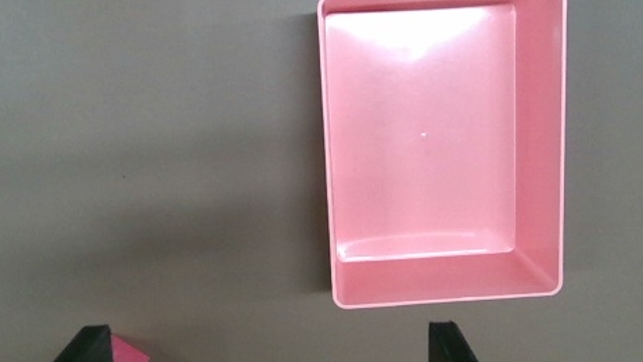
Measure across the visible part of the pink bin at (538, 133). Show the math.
Physical span: about 25.6 cm
Edges: (325, 151), (563, 139)
Span in pixels = sqrt((563 - 325)^2 + (151 - 139)^2) = 238 px
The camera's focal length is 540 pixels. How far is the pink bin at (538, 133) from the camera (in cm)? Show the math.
Distance from the camera = focal length * physical span / span in pixels = 540 * 25.6 / 238 = 58.1 cm
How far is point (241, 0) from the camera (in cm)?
60.3
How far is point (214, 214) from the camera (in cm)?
64.3
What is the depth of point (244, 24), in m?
0.608
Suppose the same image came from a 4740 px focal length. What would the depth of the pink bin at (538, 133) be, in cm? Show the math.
Distance from the camera = focal length * physical span / span in pixels = 4740 * 25.6 / 238 = 509.8 cm
